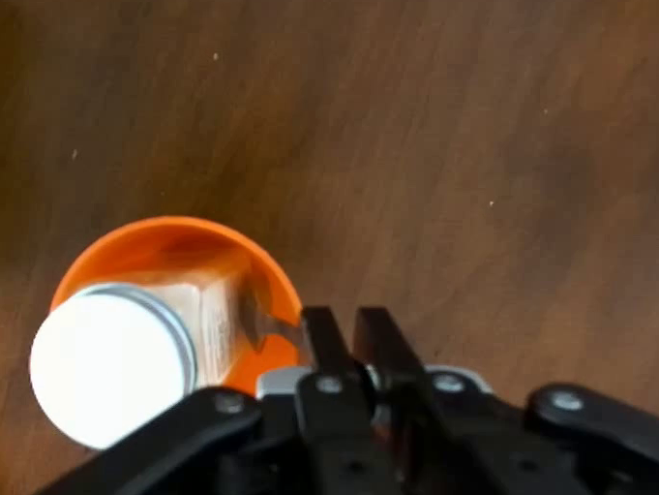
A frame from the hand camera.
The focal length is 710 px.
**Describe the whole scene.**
A round orange bowl or cup sits on a brown wooden surface, with a white-lidded container resting in it and leaning out over its edge. A black gripper with silver screws reaches in from the bottom of the view. The rest of the surface is mostly bare.

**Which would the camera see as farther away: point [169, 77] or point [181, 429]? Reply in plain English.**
Of point [169, 77] and point [181, 429], the one with the larger depth is point [169, 77].

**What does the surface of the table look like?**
It is dark brown with a streaky wood grain and a few tiny pale specks.

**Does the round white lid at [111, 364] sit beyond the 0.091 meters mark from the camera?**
yes

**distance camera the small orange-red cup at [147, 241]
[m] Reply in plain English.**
From the look of it, the small orange-red cup at [147, 241] is 0.236 meters from the camera.

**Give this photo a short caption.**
Gripper beside a container in an orange bowl

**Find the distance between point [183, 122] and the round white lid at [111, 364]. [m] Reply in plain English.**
The 3D distance between point [183, 122] and the round white lid at [111, 364] comes to 0.124 meters.

